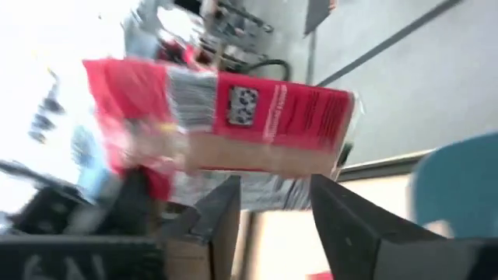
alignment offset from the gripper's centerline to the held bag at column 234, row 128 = 20 millimetres left / 11 millimetres up.
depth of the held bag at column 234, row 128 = 147 millimetres.
